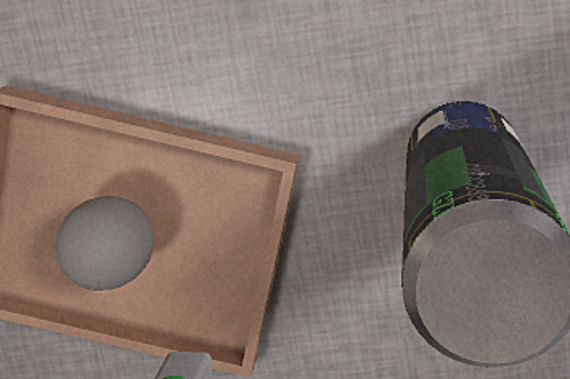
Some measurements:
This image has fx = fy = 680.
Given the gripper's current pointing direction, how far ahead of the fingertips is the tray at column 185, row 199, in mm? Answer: 202 millimeters or so.
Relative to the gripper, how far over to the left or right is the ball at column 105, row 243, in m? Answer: Best guess: 0.126 meters left.
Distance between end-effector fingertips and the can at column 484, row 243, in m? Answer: 0.073 meters in a straight line.
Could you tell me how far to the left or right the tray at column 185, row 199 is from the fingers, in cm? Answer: Around 10.3 centimeters left.
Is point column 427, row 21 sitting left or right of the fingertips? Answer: Pretty sure it's right.
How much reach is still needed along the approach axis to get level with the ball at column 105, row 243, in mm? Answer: Looks like 163 millimeters.
